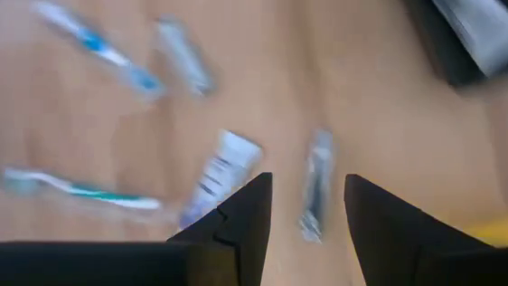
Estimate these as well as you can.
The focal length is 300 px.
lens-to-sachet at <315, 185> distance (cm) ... 22
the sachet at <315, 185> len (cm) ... 8
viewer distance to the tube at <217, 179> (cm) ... 22
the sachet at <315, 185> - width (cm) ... 2
